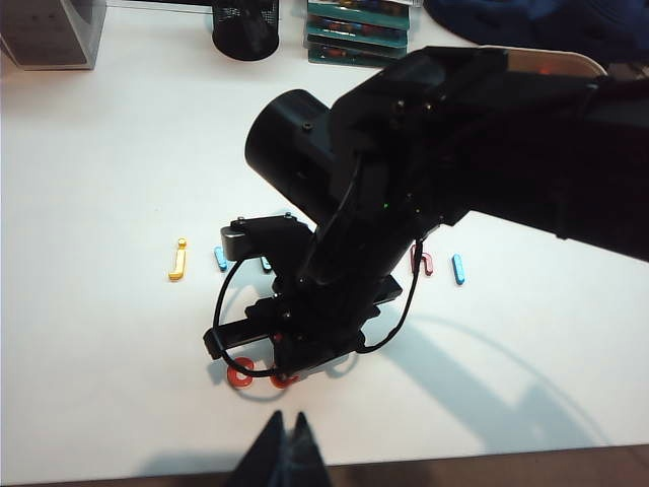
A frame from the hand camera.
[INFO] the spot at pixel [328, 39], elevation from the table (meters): 0.02
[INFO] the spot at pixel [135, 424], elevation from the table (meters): 0.00
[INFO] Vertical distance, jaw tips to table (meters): 0.30
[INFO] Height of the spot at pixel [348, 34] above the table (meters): 0.03
